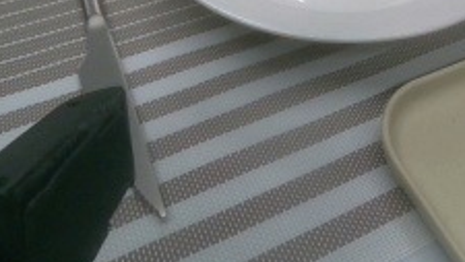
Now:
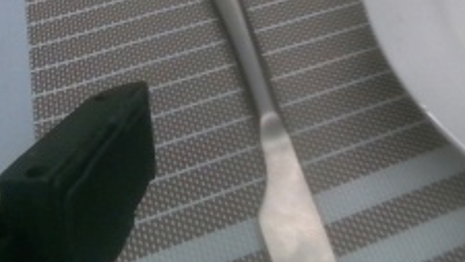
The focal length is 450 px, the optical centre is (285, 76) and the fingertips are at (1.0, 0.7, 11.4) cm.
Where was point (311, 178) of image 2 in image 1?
[121, 50]
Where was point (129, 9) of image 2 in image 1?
out of view
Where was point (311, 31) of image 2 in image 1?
out of view
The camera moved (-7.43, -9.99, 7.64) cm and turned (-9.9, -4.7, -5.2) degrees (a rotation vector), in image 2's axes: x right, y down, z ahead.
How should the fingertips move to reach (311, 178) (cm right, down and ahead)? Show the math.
In image 1: (121, 50)
Lens distortion: small
With the camera's turn undone = (121, 50) rotated by (9.9, 4.7, 5.2) degrees = (164, -41)
Disparity in y = -41 - 178 = -219 px
Pixels from centre = -41 - 76 = -117 px
Depth = (focal length * move down - pixels from centre * move ahead) / disparity = (450 * (-9.99) - (-117) * 7.64) / (-219) = (-4495.5 - (-893.88)) / (-219) = -3601.62 / (-219) = 16.4 cm
Right of the camera = (x - centre x) * depth / focal length = (311 - 285) * 16.4 / 450 = 0.9 cm
Down from the camera = (y - centre y) * depth / focal length = (178 - 76) * 16.4 / 450 = 3.7 cm
Offset = (right, down, depth) - fingertips = (0.9, 3.7, 16.4) - (1.0, 0.7, 11.4) = (-0.1, 3.0, 5.0) cm
If I closed now, would that point be between the fingertips? no
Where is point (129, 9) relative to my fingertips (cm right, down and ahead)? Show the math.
In image 1: out of view, so can't triangulate
Estimated depth ~ 20.3 cm
Right of the camera = (x - centre x) * depth / focal length = (129 - 285) * 20.3 / 450 = -7.0 cm
Down from the camera = (y - centre y) * depth / focal length = (9 - 76) * 20.3 / 450 = -3.0 cm
Offset = (right, down, depth) - fingertips = (-7.0, -3.0, 20.3) - (1.0, 0.7, 11.4) = (-8.0, -3.7, 8.9) cm
If I closed now, would that point be between the fingertips? no
